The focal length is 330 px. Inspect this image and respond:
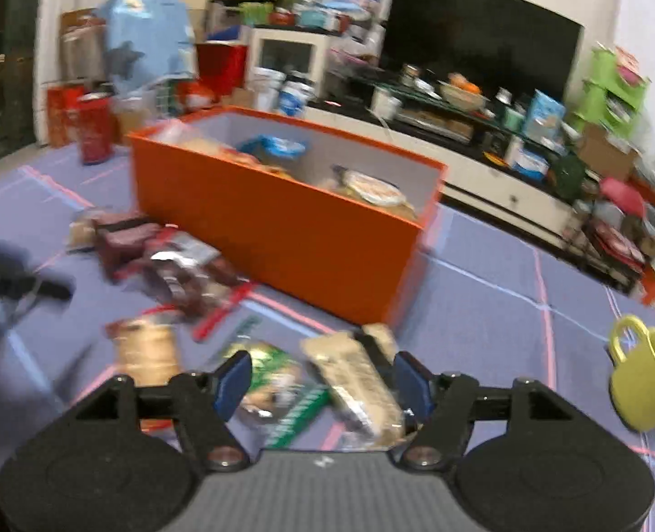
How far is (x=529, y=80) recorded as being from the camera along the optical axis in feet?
4.193

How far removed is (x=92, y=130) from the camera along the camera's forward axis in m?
0.416

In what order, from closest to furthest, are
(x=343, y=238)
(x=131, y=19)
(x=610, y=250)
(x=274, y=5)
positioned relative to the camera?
(x=343, y=238)
(x=610, y=250)
(x=131, y=19)
(x=274, y=5)

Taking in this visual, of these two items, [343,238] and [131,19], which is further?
[131,19]

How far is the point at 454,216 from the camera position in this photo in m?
0.482

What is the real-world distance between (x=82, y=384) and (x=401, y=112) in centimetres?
166.0

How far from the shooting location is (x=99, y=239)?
257 millimetres

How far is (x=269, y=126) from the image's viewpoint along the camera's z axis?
39.6 cm

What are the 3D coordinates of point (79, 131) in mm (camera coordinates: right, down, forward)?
(-405, -224, 410)

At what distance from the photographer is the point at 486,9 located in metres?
1.192

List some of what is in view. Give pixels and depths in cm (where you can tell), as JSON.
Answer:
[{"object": "beige packet", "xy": [357, 378], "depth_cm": 20.8}, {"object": "yellow mug", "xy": [647, 382]}, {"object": "round cookie packet", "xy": [371, 187], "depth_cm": 27.4}, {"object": "orange box", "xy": [271, 228], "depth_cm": 25.5}, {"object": "blue packet", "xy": [275, 147], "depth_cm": 35.1}, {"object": "green packet", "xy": [271, 382], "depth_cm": 19.4}]

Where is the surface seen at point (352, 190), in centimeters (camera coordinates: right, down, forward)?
(2.1, -6.2, 27.0)

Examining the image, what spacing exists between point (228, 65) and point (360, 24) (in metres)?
0.825

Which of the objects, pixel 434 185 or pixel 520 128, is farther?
pixel 520 128

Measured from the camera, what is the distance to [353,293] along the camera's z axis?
0.843ft

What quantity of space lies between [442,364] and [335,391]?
105 millimetres

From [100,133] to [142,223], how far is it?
0.974 feet

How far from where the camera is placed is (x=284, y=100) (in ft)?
5.479
